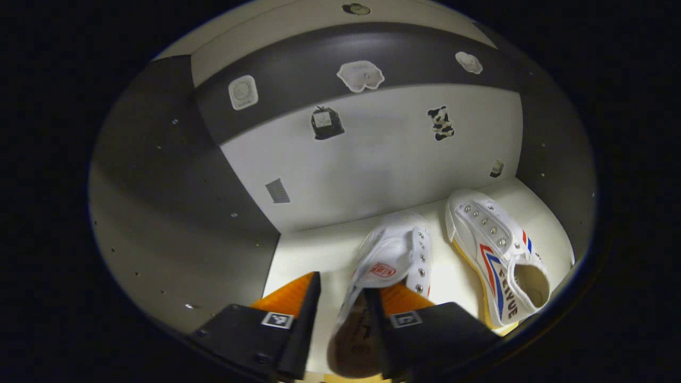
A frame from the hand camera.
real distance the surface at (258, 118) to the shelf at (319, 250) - 0.224m
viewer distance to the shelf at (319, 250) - 0.243m
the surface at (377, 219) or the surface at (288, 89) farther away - The surface at (377, 219)
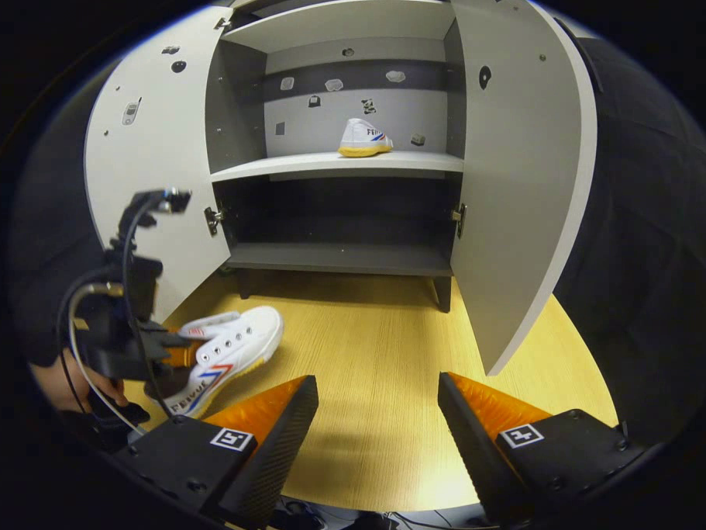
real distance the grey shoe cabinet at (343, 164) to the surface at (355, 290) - 0.330m
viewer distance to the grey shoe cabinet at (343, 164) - 0.360m
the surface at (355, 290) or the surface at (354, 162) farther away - The surface at (355, 290)
